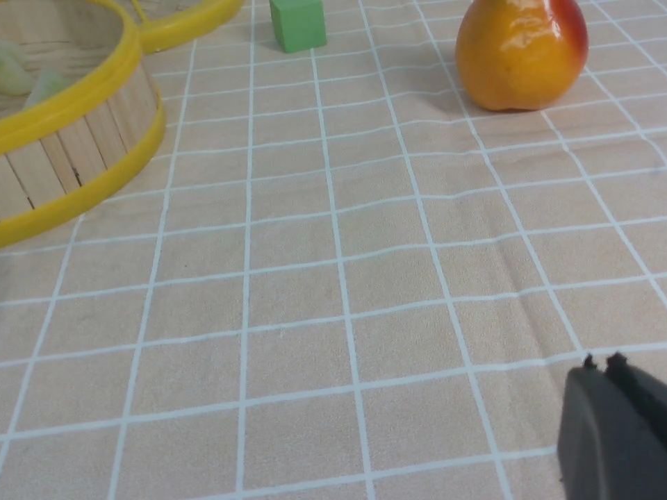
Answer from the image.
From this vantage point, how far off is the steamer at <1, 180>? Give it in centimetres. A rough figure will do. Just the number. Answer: 34
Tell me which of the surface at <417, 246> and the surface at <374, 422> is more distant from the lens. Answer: surface at <417, 246>
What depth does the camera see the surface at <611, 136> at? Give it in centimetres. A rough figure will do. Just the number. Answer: 38
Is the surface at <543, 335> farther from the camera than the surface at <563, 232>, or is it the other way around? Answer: surface at <563, 232>
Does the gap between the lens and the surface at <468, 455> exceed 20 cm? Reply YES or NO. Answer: YES
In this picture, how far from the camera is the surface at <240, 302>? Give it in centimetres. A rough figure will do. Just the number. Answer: 31
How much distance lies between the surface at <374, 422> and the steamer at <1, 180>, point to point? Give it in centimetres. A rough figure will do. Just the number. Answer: 24
